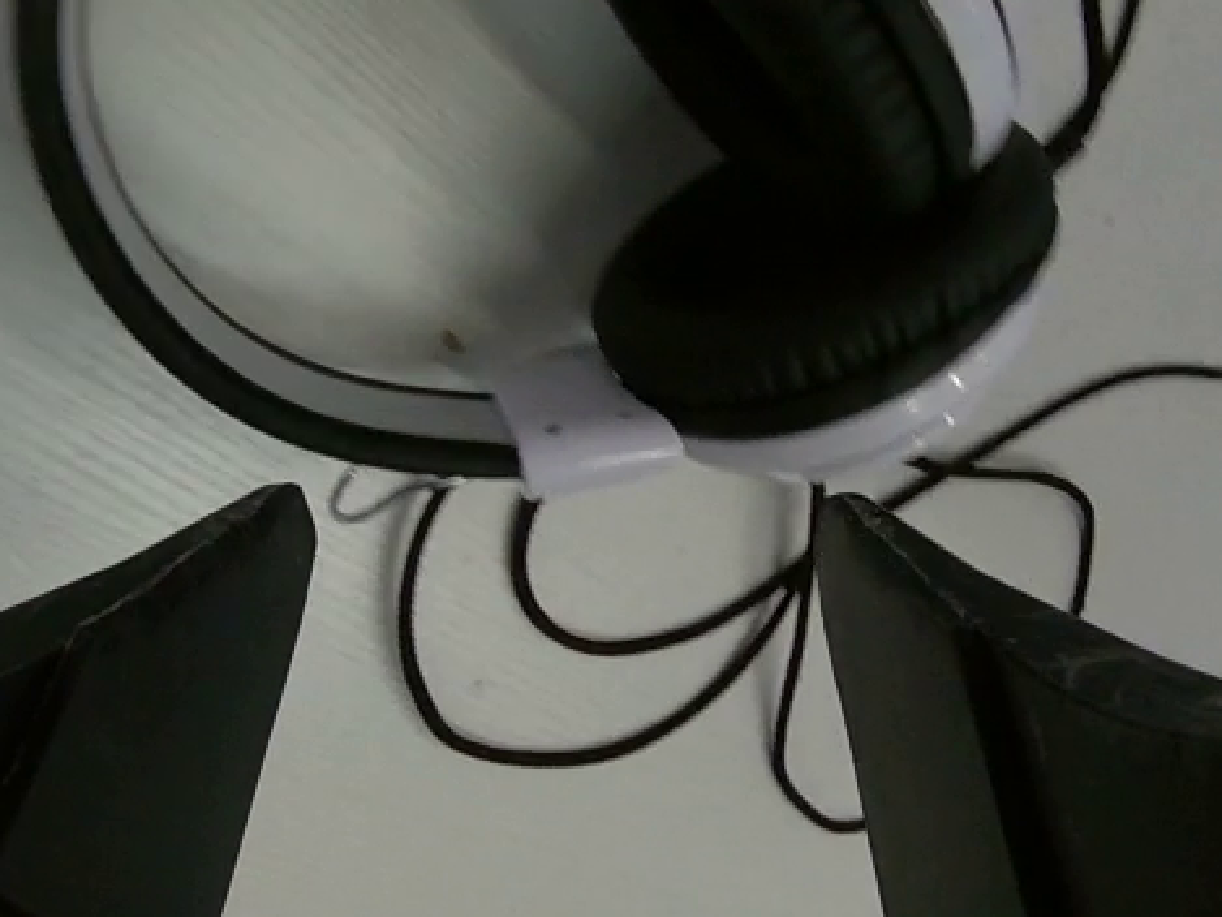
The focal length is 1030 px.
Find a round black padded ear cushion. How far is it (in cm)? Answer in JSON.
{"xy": [762, 311], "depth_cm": 20.6}
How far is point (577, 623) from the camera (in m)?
0.30
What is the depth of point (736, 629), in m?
0.34
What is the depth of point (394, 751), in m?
0.29
